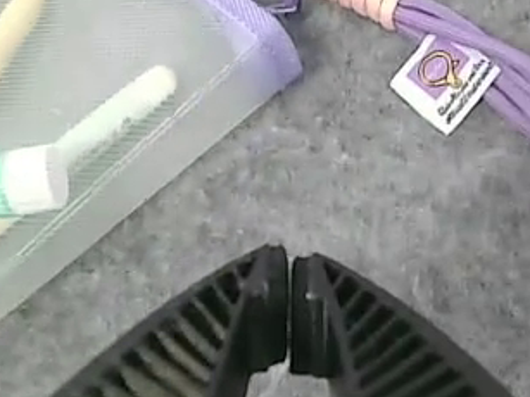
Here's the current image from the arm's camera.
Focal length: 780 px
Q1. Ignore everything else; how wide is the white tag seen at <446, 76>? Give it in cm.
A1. Approximately 2.9 cm

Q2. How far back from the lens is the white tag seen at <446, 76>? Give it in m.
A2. Approximately 0.281 m

